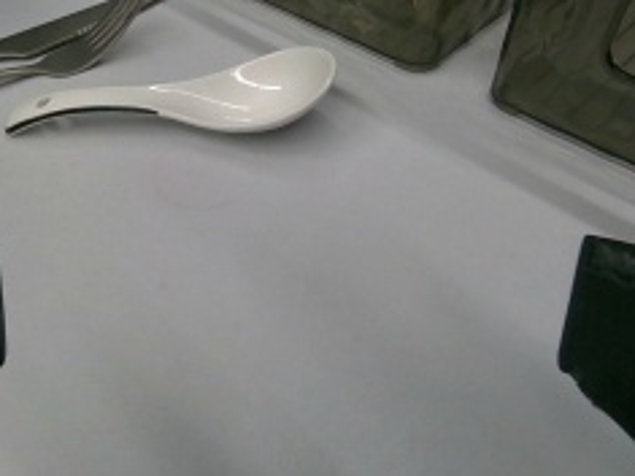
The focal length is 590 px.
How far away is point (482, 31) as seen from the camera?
26.3cm

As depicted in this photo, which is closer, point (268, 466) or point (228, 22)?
point (268, 466)

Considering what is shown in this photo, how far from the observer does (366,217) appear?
197 millimetres

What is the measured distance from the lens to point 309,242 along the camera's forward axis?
0.19 m

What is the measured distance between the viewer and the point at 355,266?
18.4 cm

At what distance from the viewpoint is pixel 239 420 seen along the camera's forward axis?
15.3cm

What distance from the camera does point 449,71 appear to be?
0.25 metres

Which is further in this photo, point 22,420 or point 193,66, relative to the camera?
point 193,66

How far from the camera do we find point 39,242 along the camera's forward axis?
187mm

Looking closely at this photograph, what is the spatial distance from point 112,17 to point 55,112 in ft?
0.24

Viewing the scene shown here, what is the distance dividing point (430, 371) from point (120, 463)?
8.4 centimetres

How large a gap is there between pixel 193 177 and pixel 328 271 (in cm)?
6.2

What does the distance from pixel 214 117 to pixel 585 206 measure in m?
0.13

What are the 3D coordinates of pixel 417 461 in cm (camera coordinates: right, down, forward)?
(2.3, 5.3, 14.9)

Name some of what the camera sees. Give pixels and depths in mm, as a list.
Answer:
- spoon (217, 96): 221 mm

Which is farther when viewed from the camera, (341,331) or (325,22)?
(325,22)

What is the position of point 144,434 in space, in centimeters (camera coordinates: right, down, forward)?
(-4.5, 5.1, 15.0)

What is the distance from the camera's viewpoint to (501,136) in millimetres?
221
